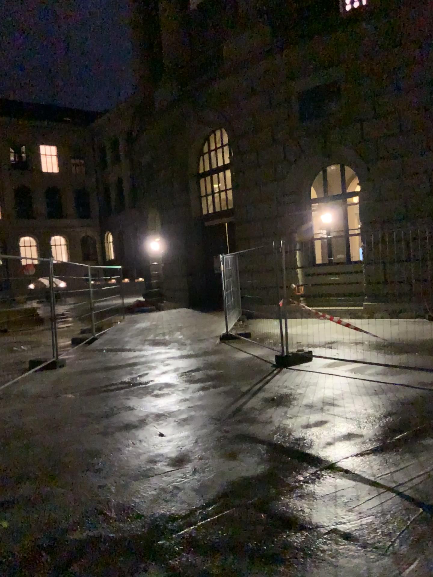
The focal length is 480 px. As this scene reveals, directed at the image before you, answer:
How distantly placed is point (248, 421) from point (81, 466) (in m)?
1.68

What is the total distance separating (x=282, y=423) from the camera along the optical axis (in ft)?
15.3

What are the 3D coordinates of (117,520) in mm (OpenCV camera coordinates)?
(-609, 1479, 2982)

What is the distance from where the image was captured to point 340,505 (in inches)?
119

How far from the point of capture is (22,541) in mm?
2805

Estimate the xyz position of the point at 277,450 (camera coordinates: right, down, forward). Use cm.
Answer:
(51, 140, 399)

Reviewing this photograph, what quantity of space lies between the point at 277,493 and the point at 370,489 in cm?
62

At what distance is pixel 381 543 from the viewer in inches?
102

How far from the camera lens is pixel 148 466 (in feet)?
12.4

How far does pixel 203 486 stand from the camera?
3.38 m

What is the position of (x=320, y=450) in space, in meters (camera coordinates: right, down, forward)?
(0.86, 1.38, 3.93)

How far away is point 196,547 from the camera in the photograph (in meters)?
2.67

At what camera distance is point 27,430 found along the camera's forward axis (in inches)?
193

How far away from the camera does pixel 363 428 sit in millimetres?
4395
